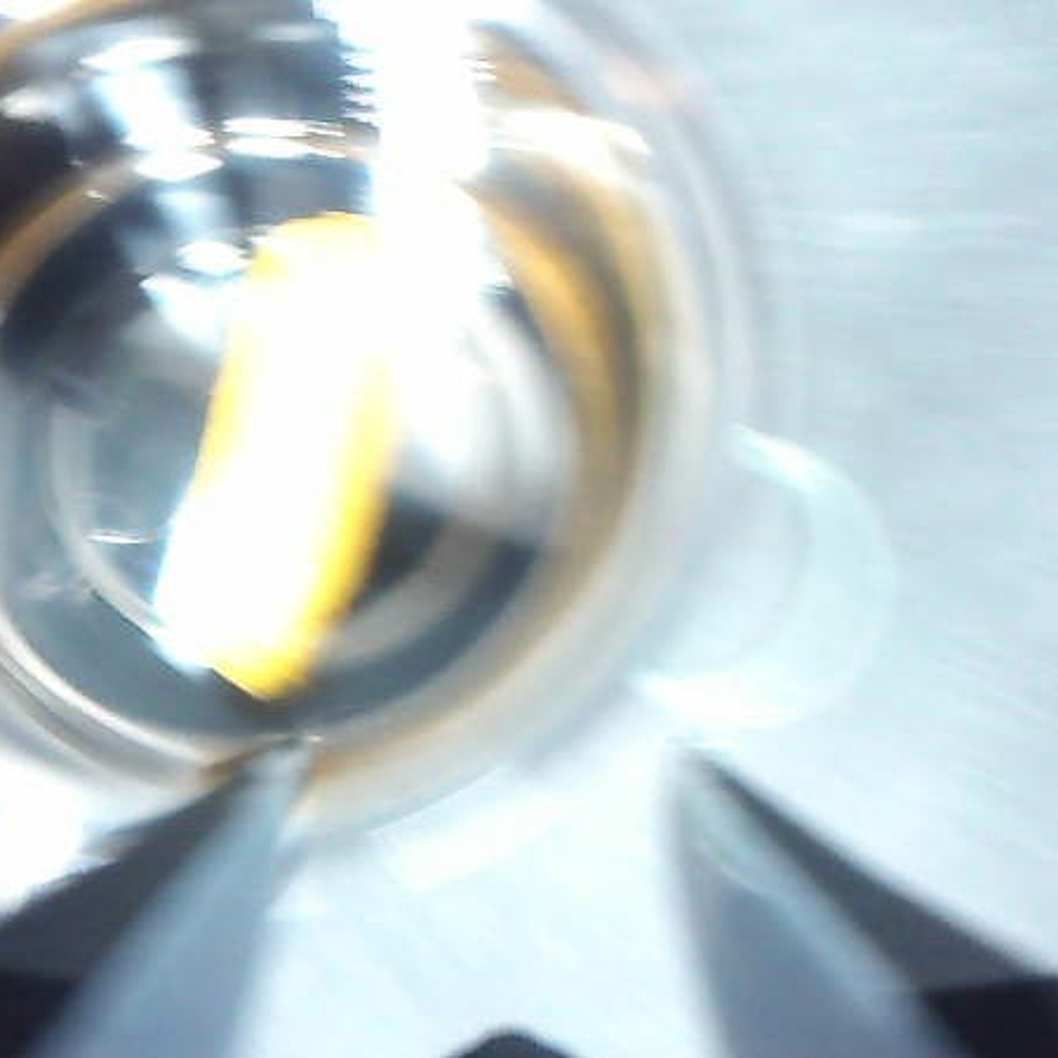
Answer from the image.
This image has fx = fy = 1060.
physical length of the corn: 14 centimeters
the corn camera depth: 30 centimeters
